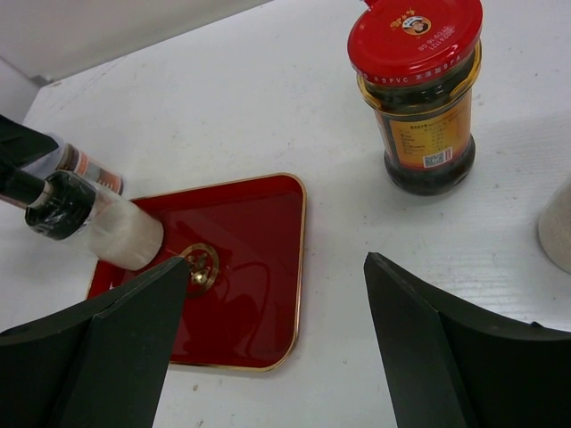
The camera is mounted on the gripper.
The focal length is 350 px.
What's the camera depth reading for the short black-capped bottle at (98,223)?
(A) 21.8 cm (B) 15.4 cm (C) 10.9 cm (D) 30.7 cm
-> (D)
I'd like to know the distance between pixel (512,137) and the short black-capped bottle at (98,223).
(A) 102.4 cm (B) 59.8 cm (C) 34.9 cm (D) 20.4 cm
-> (C)
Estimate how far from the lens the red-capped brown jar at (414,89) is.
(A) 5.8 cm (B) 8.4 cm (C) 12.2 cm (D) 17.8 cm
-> (D)
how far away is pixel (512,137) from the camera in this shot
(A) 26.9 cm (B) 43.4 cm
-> (A)
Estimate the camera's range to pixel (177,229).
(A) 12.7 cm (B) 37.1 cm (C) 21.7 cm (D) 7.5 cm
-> (B)
